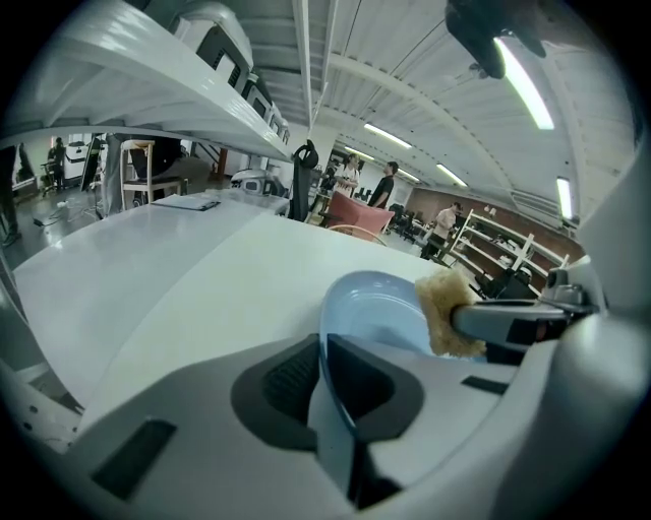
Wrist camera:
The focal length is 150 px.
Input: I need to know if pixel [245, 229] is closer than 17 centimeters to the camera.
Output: no
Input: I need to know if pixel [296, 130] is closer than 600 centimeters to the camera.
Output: yes
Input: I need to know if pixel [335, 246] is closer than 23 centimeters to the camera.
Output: no
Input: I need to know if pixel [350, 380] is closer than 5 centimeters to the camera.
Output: no
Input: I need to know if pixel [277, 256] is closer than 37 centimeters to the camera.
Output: yes
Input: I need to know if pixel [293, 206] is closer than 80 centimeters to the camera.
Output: no
